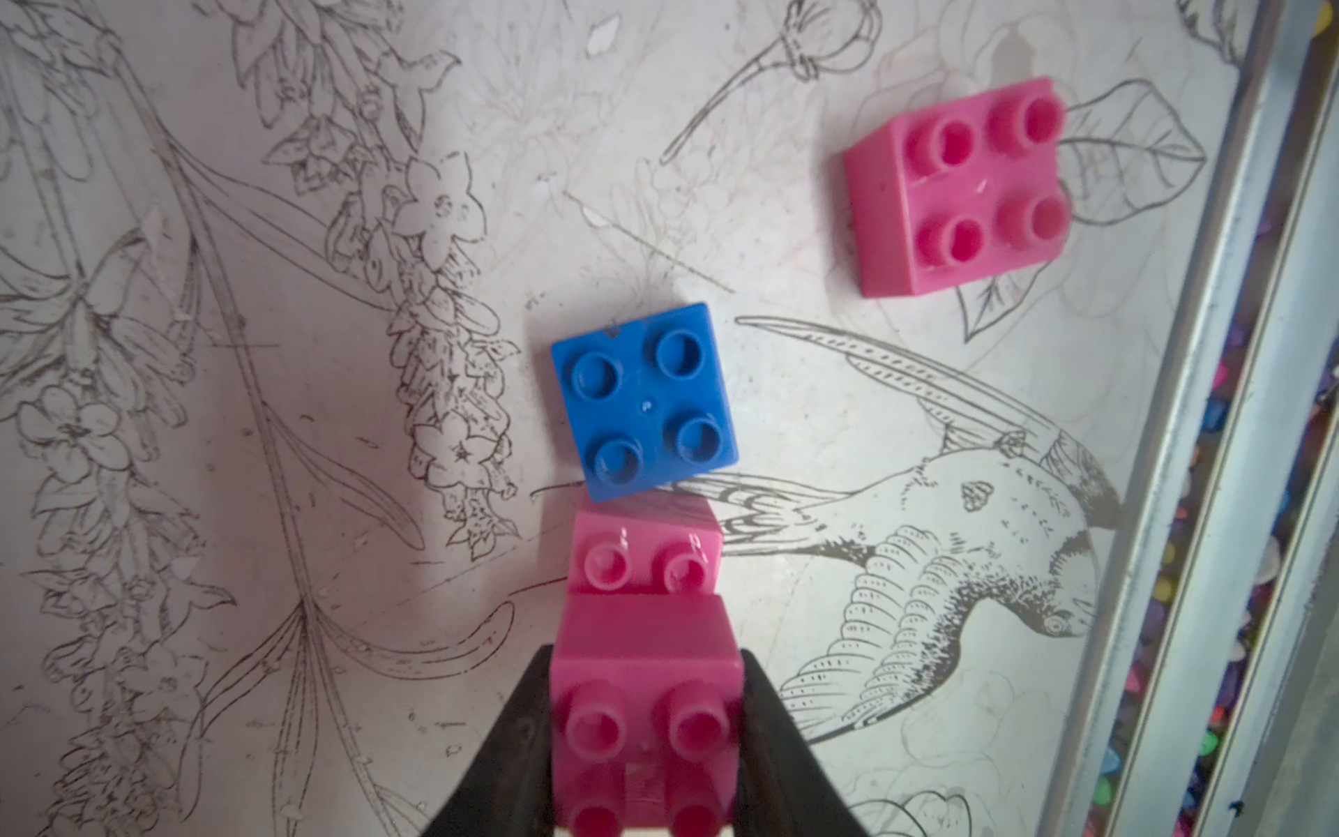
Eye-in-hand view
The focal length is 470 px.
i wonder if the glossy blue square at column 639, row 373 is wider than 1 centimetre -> Yes
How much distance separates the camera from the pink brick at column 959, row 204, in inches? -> 3.5
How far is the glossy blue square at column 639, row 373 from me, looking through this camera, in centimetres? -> 9.2
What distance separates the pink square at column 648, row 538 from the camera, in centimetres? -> 9.1
